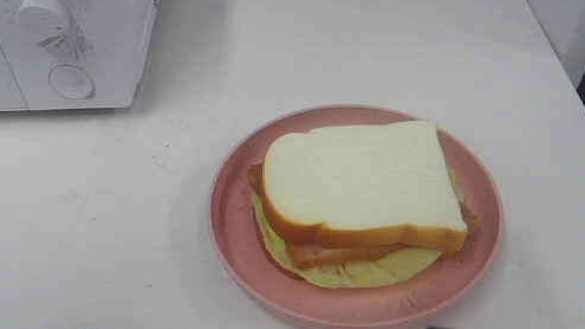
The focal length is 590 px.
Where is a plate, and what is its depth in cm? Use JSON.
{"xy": [403, 305], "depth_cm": 39.2}
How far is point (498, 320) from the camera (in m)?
0.39
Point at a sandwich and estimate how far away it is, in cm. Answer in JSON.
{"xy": [358, 208], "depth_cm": 39.1}
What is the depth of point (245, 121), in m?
0.53
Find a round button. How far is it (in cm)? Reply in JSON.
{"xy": [70, 82], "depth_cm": 50.2}
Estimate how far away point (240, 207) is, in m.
0.45
